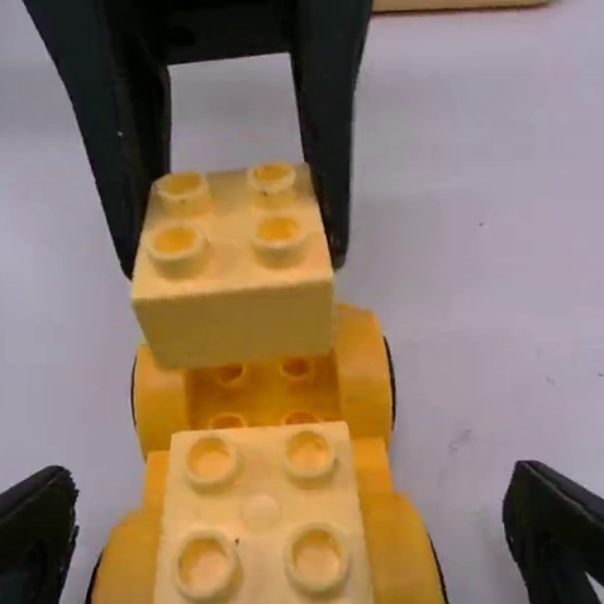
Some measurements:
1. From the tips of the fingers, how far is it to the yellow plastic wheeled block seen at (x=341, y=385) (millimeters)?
24
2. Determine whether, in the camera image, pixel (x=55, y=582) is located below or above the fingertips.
below
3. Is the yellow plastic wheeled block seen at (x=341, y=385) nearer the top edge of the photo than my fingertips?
yes
